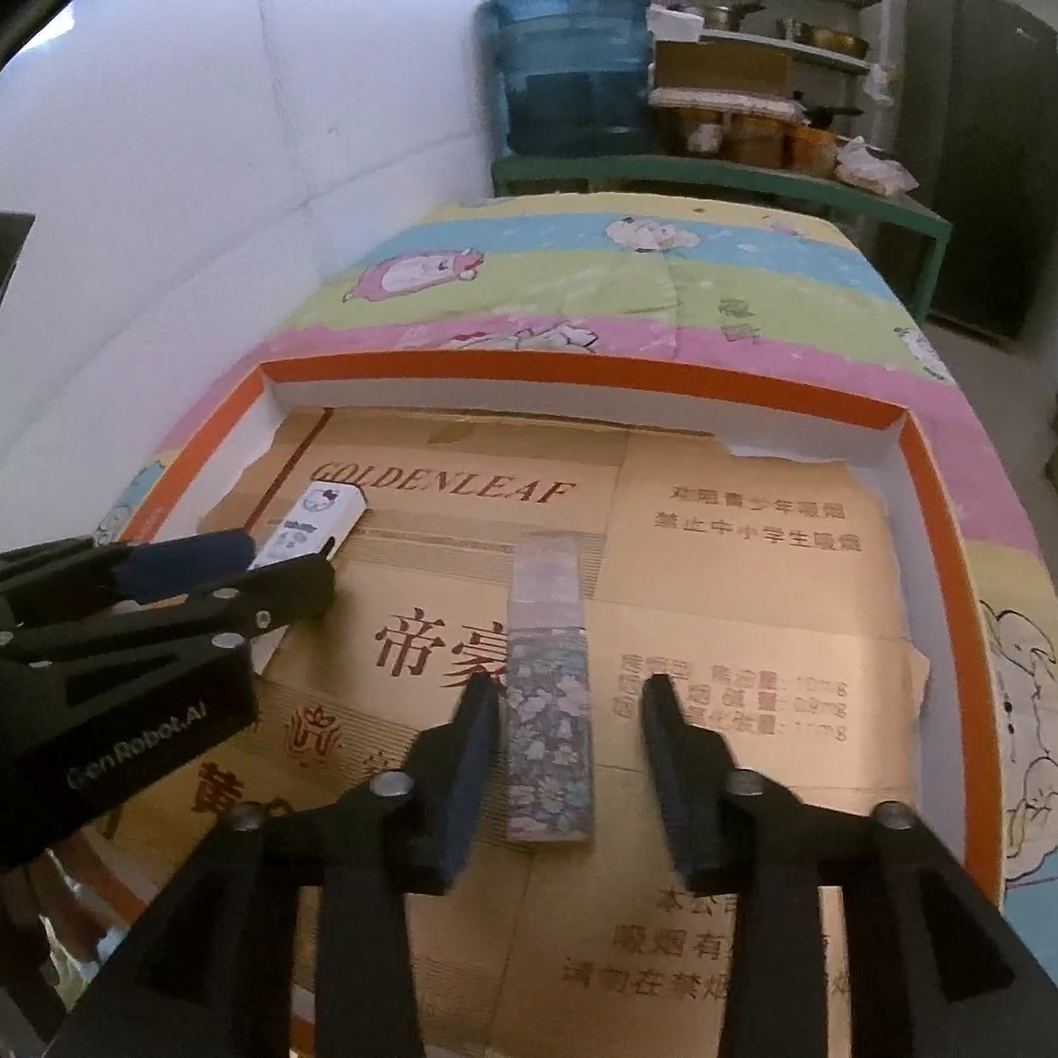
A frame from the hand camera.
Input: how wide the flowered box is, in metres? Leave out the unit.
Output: 0.020
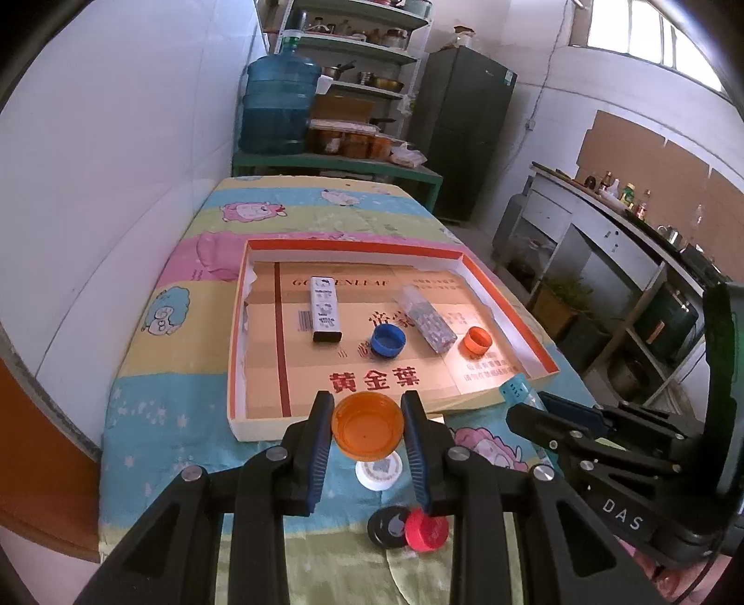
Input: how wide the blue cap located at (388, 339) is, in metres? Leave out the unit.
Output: 0.031
